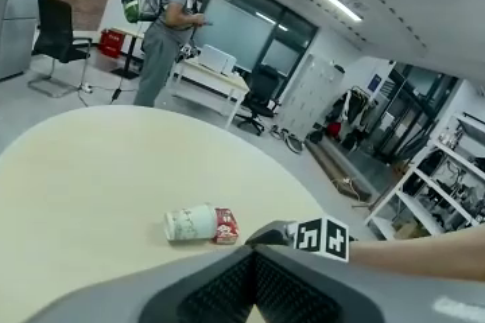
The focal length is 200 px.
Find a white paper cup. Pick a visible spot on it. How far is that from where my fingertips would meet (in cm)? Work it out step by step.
Where the fingertips would meet: pixel (260, 242), depth ≈ 11.0 cm
White paper cup: pixel (197, 222), depth ≈ 37.3 cm
Ahead = object depth - fingertip depth = 37.3 - 11.0 = 26.3 cm
Right of the fingertips ≈ -10.3 cm
Down from the fingertips ≈ 8.8 cm
Total distance = √(ahead² + right² + down²) = √(26.3² + (-10.3)² + 8.8²) = 29.6 cm
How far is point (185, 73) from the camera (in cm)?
439.2
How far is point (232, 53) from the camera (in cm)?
455.0
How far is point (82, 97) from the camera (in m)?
1.889
